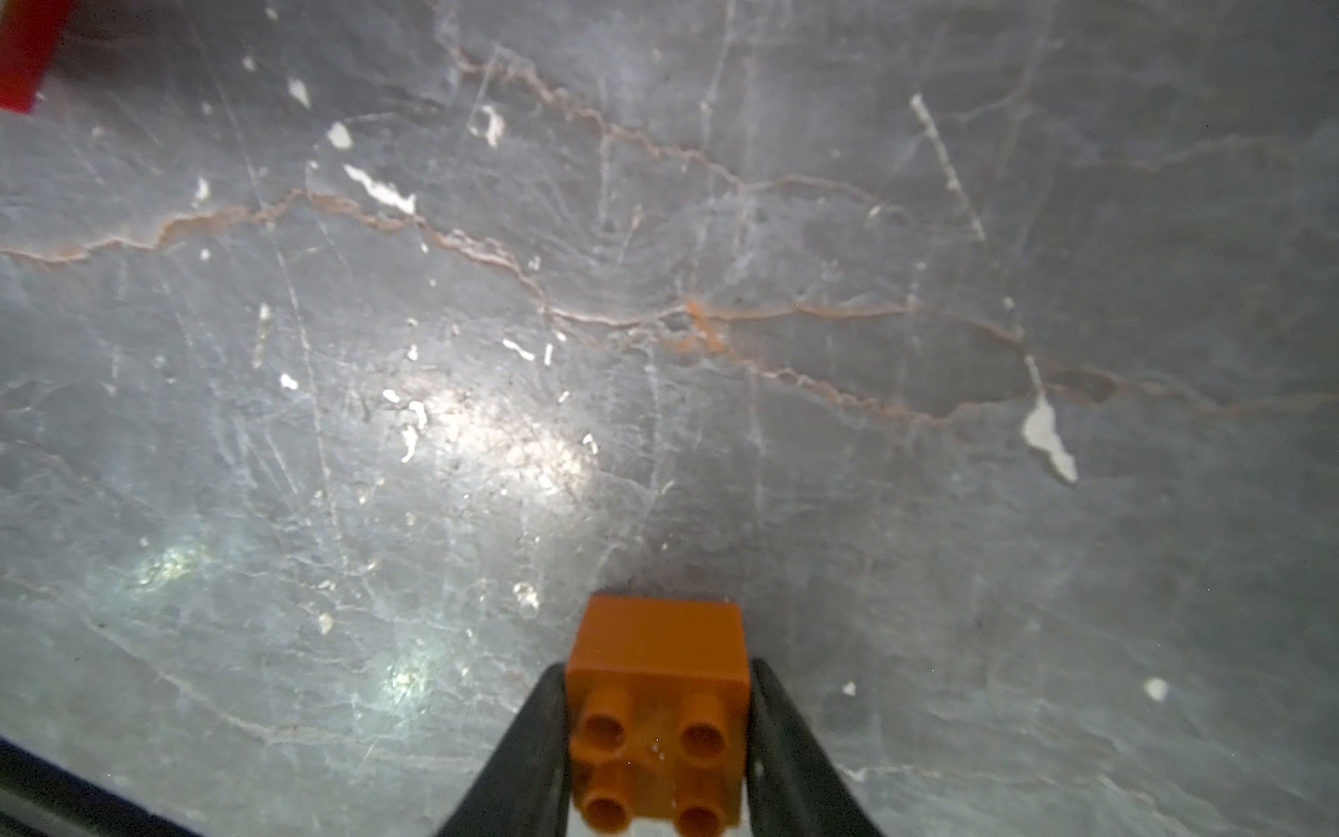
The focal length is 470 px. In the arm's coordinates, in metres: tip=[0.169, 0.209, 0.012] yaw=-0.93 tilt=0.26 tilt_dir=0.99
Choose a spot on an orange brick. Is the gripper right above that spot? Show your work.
Orange brick: pixel (655, 645)
Spot straight below the gripper: (659, 684)
Gap right in the picture ≈ 0.000 m
Gap up in the picture ≈ 0.014 m
Picture right, in the arm's axes = (cos(yaw), sin(yaw)) = (cos(-0.93), sin(-0.93)) = (0.598, -0.802)
Picture up, in the arm's axes = (-sin(yaw), cos(yaw)) = (0.802, 0.598)
Move = gap right × picture right + gap up × picture up = 0.000 × (0.598, -0.802) + 0.014 × (0.802, 0.598) = (0.011, 0.008) m
Goal = tip + move = (0.169, 0.209) + (0.011, 0.008) = (0.180, 0.217) m
Distance to move = √(0.011² + 0.008²) = 0.014 m
Lined up (within 0.02 m)? 0.014 < 0.02, so yes
